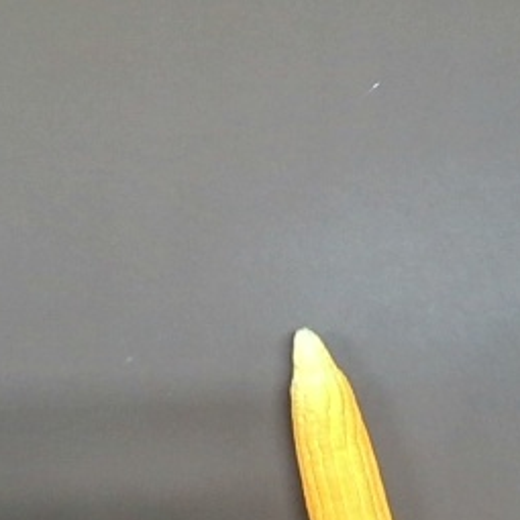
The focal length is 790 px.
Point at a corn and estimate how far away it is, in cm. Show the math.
Location: (347, 502)
Opposite edges: (304, 506), (383, 487)
Apparent span = √((383 − 304)² + (506 − 487)²) = 81 px
True span ≈ 4.9 cm
Depth = focal length × true span / apparent span = 790 × 4.9 / 81 = 47.8 cm
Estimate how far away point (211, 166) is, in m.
0.498
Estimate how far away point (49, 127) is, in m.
0.500
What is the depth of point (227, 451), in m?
0.505
